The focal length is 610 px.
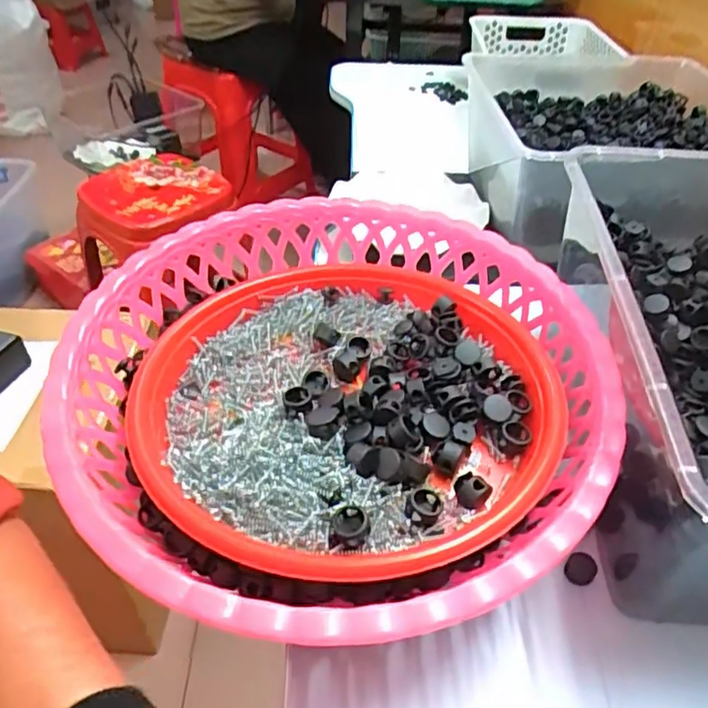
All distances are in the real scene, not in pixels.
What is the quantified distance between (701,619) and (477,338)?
0.660 feet

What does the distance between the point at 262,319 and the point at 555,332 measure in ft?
0.637

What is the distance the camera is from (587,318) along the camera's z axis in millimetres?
371

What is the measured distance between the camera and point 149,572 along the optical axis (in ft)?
0.832

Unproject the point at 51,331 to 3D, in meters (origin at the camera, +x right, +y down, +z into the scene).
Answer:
(-0.425, -0.031, 0.859)

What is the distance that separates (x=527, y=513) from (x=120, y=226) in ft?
3.386

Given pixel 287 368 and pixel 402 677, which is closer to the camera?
pixel 402 677

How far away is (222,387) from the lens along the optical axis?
37.5cm

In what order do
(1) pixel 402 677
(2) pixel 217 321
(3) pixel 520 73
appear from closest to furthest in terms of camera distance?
(1) pixel 402 677
(2) pixel 217 321
(3) pixel 520 73

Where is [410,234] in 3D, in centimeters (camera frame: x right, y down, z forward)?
(4.2, -8.8, 45.3)

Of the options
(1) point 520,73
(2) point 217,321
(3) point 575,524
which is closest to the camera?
(3) point 575,524

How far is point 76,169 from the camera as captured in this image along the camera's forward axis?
54.93 inches

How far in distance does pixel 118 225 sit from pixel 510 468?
0.997 meters

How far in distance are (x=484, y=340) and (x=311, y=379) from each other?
4.66 inches

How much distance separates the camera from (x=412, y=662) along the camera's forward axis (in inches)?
12.65

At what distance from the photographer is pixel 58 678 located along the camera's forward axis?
0.728ft

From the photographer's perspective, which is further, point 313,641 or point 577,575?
point 577,575

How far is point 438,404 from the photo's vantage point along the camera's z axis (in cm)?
35.8

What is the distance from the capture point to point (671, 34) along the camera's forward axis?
3.085 feet

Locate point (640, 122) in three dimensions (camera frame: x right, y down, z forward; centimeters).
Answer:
(34.6, -28.0, 73.9)

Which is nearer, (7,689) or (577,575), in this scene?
(7,689)

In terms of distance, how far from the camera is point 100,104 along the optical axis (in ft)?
6.211

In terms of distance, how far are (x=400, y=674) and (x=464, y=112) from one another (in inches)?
39.21
